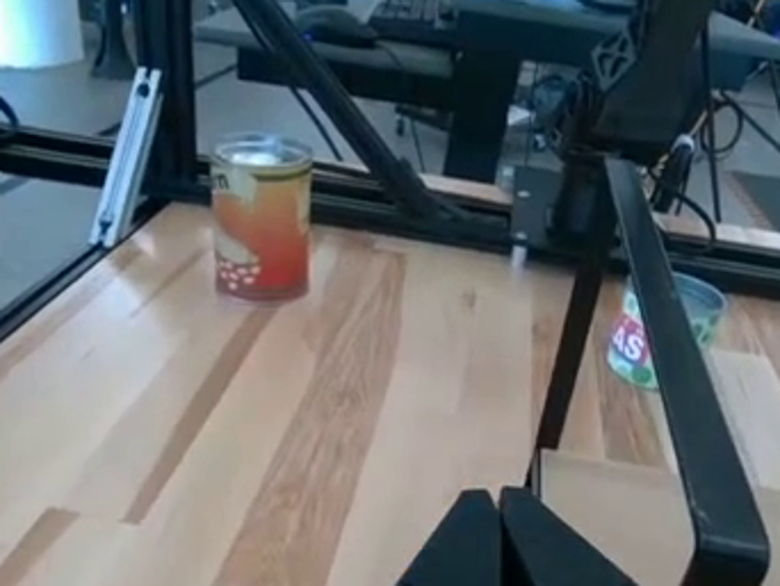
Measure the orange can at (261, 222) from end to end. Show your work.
Real span: about 11.1 cm
Endpoints: (261, 135), (261, 299)
Apparent span = 299 - 135 = 164 px
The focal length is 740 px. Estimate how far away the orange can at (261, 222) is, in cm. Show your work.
Depth = focal length * real span / apparent span = 740 * 11.1 / 164 = 50.1 cm
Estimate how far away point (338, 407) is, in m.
0.435
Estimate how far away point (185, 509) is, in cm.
35.1
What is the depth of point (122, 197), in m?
0.585
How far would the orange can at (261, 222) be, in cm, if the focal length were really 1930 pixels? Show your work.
Depth = focal length * real span / apparent span = 1930 * 11.1 / 164 = 130.6 cm
